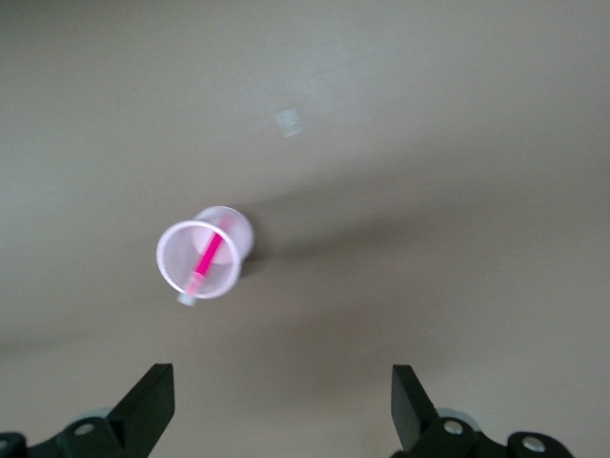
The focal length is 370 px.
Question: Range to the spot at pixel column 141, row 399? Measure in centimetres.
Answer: Somewhere near 12.1 centimetres.

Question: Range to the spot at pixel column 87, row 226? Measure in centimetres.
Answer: Somewhere near 49.9 centimetres.

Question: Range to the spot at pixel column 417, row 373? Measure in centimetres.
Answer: Somewhere near 54.2 centimetres.

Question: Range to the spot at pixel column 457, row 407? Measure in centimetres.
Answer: Somewhere near 55.7 centimetres.

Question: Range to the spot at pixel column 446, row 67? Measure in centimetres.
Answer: Somewhere near 41.7 centimetres.

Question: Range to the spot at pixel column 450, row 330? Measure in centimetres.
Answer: Somewhere near 51.8 centimetres.

